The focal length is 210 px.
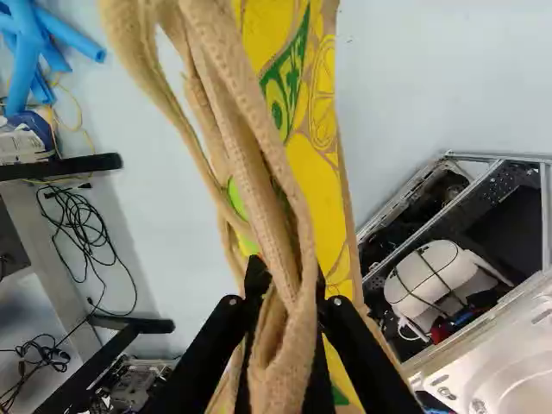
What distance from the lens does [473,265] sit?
1.137 feet

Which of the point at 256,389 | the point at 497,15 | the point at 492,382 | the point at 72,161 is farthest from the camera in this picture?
the point at 72,161

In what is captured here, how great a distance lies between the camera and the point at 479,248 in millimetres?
405

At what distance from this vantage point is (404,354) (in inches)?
18.96

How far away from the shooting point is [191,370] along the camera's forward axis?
8.8 cm

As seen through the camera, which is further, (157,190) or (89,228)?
(89,228)

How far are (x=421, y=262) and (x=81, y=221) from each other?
143.0cm

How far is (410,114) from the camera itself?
2.173 ft

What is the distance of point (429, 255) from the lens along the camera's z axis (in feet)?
1.235

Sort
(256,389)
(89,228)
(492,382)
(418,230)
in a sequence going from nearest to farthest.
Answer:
(256,389), (492,382), (418,230), (89,228)

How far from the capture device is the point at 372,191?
29.66 inches

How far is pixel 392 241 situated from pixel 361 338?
2.121 feet

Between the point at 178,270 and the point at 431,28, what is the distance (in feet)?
4.367

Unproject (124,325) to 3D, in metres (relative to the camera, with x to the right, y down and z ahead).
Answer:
(-0.905, 0.629, 1.153)

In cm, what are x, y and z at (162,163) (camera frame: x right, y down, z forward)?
(-50.6, -21.5, 85.6)

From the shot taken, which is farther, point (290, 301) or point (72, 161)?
point (72, 161)

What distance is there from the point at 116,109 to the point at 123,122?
0.057 meters

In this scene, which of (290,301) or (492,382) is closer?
(290,301)

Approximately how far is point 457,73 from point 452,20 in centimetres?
14.7

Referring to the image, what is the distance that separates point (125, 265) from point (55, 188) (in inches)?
19.67

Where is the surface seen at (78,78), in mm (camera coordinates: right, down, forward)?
(-833, -557, 804)

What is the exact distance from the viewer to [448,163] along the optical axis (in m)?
0.600

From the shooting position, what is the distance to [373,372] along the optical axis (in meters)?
0.088
